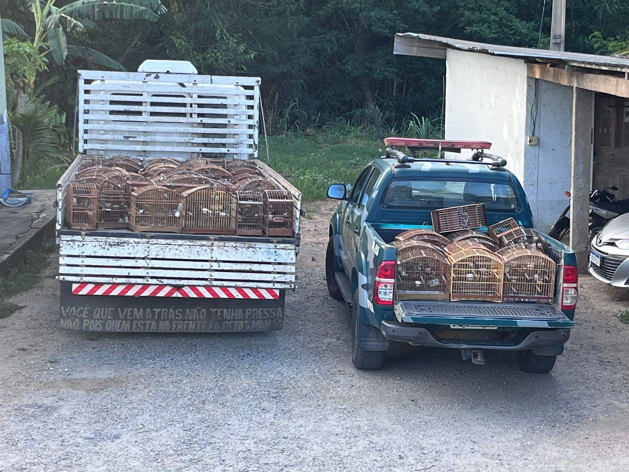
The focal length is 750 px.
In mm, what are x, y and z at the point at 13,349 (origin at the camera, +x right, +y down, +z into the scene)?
(-2709, 1019, 6773)

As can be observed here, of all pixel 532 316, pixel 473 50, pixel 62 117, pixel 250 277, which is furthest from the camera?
pixel 62 117

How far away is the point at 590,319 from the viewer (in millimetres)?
8273

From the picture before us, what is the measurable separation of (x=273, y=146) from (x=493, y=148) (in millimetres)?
10951

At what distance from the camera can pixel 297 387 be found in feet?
19.8

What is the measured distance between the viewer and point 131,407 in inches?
218

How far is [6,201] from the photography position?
1275 centimetres

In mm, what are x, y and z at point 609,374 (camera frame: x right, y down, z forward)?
(2565, 1203, 6543)

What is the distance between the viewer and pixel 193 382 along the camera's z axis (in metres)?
6.09

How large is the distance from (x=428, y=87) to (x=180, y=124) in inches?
804

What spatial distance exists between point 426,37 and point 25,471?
12.4m

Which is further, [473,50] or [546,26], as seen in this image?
[546,26]

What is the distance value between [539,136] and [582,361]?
5611 millimetres

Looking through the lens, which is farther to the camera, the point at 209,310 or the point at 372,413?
the point at 209,310

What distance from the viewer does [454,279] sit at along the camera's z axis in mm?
6008

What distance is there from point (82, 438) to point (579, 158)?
7421 millimetres

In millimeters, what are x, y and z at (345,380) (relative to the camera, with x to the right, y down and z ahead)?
(259, 1195, 6230)

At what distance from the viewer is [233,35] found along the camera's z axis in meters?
24.9

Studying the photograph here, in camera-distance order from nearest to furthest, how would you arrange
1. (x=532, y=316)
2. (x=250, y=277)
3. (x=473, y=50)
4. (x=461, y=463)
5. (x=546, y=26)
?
(x=461, y=463) < (x=532, y=316) < (x=250, y=277) < (x=473, y=50) < (x=546, y=26)

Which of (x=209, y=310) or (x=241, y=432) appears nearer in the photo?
(x=241, y=432)

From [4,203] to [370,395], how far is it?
8995 mm

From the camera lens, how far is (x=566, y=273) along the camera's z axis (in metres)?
5.88

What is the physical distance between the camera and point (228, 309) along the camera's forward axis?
22.9 feet
